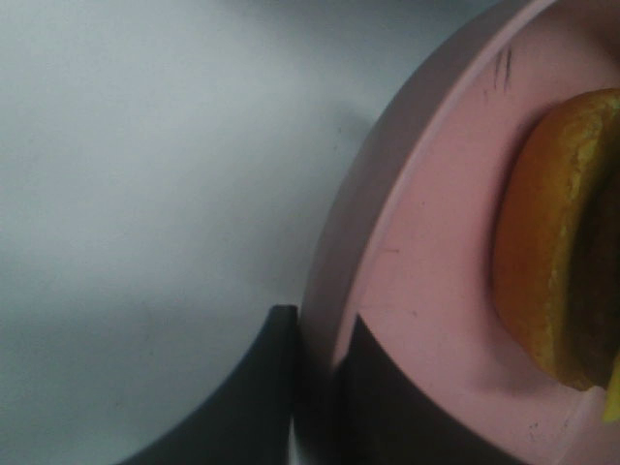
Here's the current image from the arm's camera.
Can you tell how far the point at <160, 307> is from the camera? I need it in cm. Approximately 22.3 cm
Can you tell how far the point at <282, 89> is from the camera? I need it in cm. Approximately 24.6 cm
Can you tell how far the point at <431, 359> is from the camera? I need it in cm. Approximately 15.2 cm
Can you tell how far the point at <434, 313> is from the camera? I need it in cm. Approximately 15.1 cm
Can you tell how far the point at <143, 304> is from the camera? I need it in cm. Approximately 21.8 cm
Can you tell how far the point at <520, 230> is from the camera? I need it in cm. Approximately 15.5 cm
